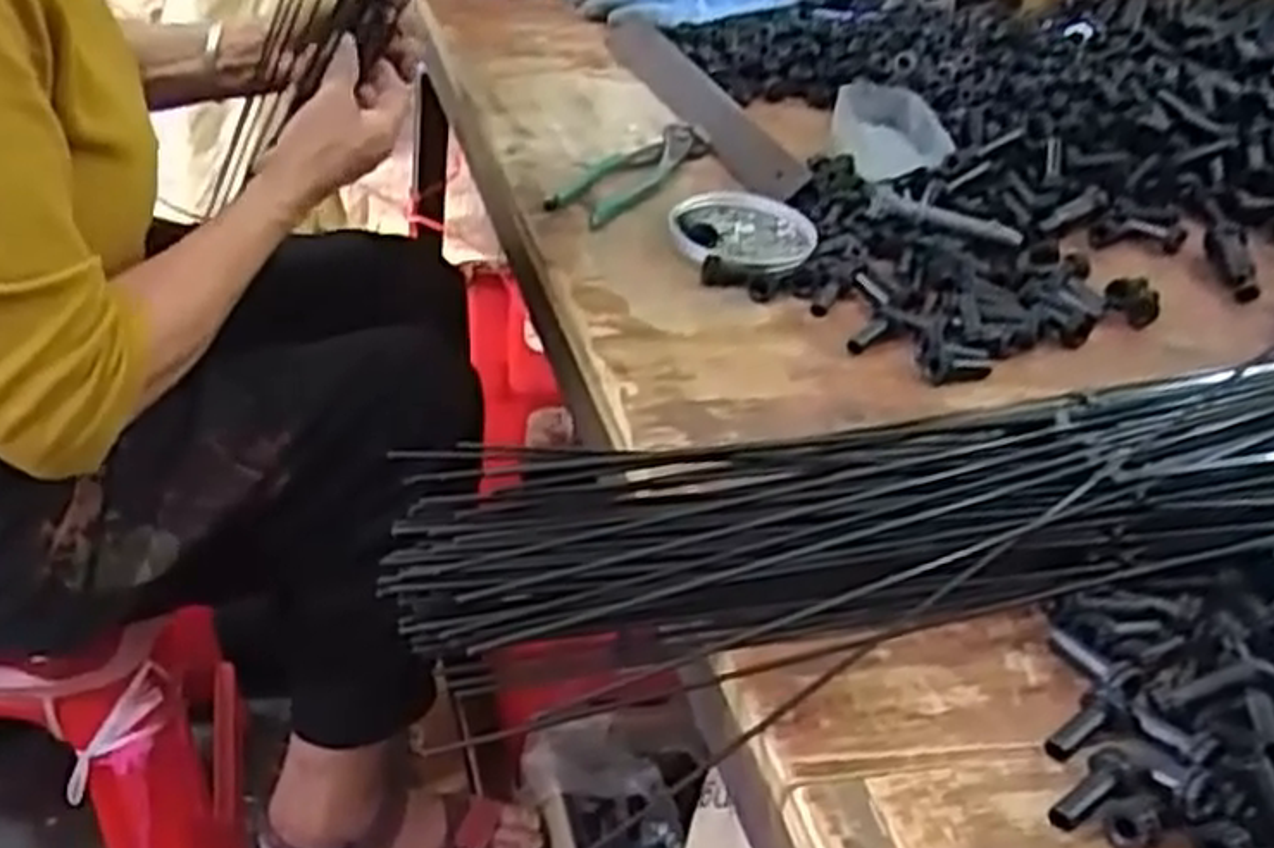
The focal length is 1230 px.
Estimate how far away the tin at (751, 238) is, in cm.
77.2
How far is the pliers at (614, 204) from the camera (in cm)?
83.5
